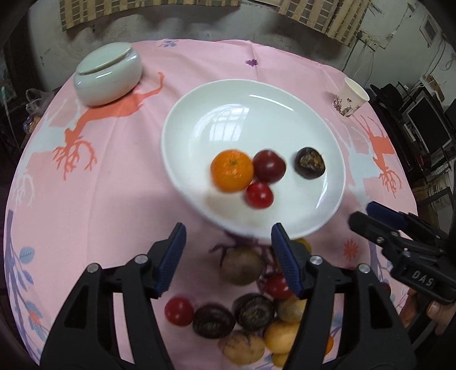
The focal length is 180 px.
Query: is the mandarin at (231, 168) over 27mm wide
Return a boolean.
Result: true
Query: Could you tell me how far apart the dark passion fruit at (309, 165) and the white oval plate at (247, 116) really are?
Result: 120mm
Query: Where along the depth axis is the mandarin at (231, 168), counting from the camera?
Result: 171mm
